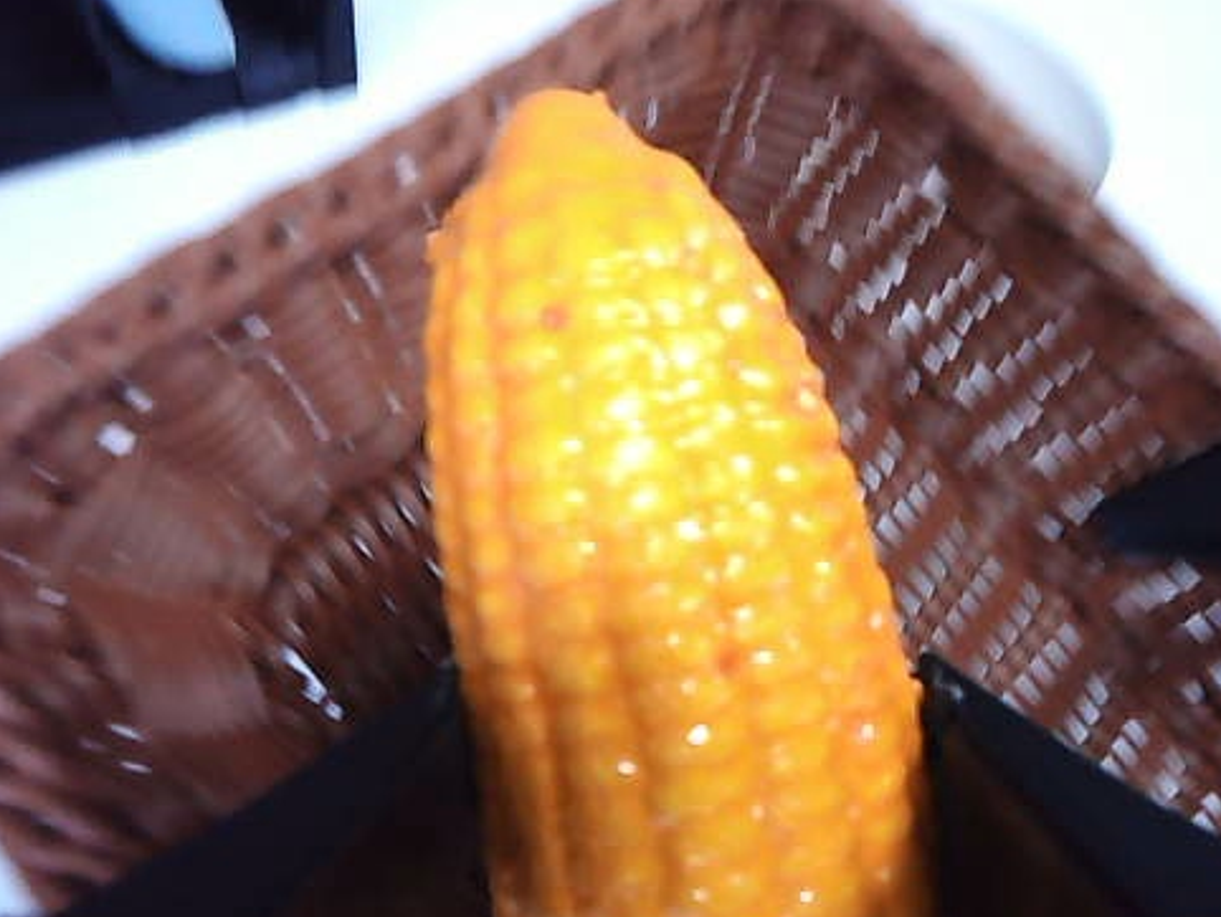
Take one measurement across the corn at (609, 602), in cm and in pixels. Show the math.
Actual span ≈ 4.4 cm
Opposite edges: (454, 630), (873, 556)
Span in the image = √((873 − 454)² + (630 − 556)²) = 425 px
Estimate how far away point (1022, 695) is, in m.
0.300
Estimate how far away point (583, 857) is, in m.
0.112
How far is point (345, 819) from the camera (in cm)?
9.6
